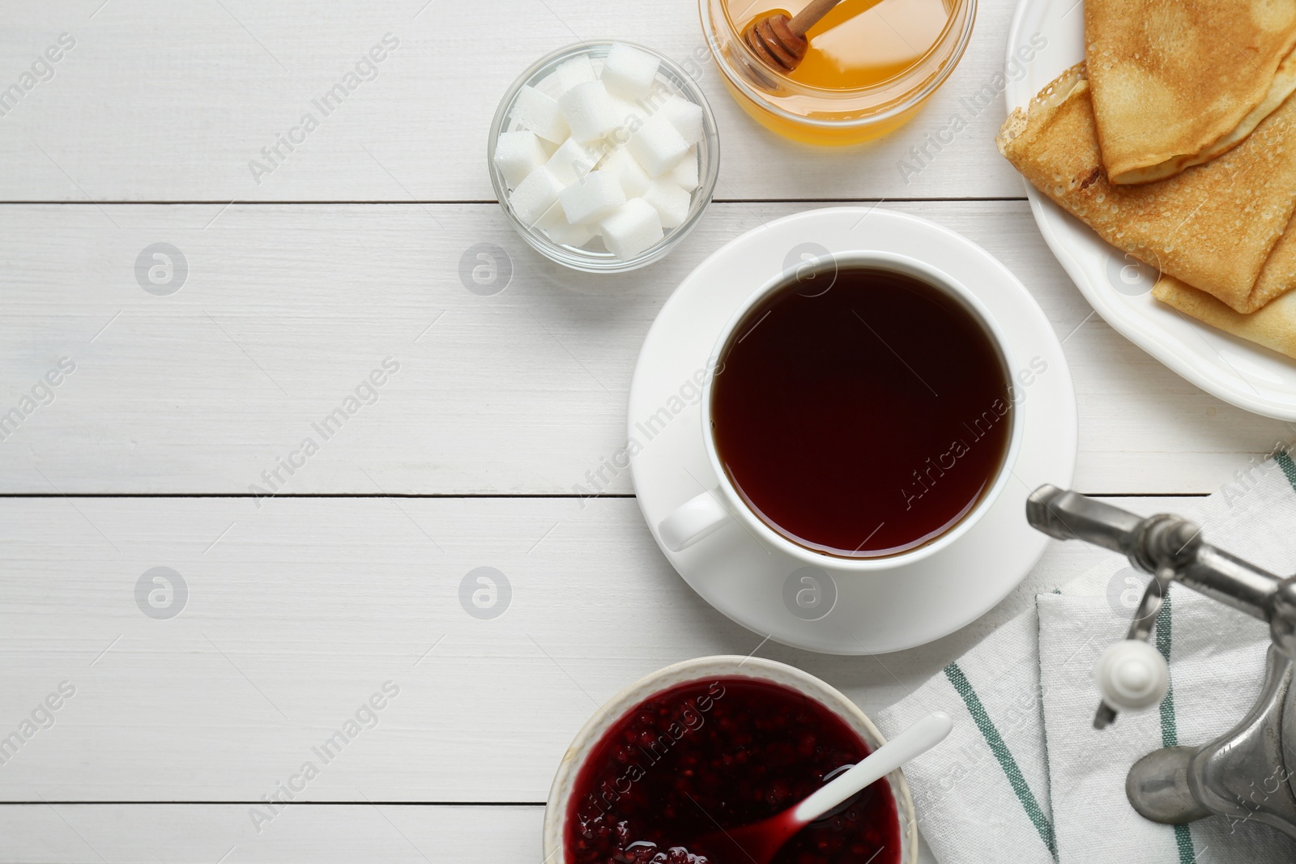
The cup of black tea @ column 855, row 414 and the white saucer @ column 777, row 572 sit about 6.6 cm from each other.
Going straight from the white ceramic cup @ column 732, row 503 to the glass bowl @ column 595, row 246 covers 12.4 cm.
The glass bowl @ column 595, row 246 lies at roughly 50.1 cm from the camera.
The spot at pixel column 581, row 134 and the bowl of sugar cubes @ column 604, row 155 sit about 1.1 cm from each other.
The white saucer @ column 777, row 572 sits 47.2 cm from the camera.
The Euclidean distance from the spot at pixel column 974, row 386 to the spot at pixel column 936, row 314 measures 2.5 cm.
